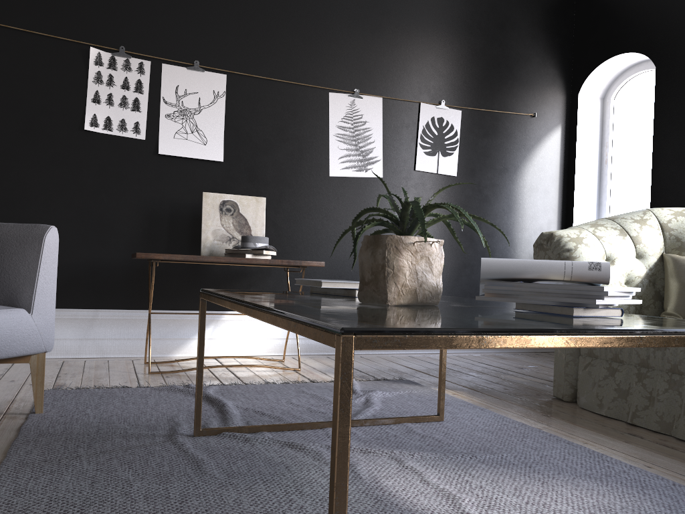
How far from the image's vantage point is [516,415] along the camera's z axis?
9.31ft

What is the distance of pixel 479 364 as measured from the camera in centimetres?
449

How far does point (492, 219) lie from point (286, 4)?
8.11ft

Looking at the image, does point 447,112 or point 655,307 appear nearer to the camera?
point 655,307

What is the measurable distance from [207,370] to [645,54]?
4221mm

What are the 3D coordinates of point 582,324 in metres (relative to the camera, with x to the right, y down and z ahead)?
(0.49, 0.11, 1.20)

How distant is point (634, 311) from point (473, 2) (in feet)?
10.4

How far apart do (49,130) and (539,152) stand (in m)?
4.05

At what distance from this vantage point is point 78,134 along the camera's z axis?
3998mm

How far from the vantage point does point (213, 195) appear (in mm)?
4051

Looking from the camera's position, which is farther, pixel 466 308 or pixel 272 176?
pixel 272 176

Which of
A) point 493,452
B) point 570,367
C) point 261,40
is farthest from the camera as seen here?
point 261,40

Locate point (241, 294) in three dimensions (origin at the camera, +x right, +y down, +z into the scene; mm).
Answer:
(-329, 83, 1939)

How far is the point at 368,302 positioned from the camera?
166cm

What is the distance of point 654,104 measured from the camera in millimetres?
4716

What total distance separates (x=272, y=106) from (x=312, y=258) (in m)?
1.20

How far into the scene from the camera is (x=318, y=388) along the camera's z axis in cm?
326

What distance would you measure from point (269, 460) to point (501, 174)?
3970 millimetres

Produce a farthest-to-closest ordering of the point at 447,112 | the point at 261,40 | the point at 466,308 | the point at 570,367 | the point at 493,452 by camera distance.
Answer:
the point at 447,112
the point at 261,40
the point at 570,367
the point at 493,452
the point at 466,308

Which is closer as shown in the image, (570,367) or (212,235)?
(570,367)

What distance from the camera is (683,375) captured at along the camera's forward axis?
2.60 metres

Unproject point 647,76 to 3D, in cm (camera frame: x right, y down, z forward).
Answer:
(267, -168, 520)

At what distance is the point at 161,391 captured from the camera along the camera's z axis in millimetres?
3015
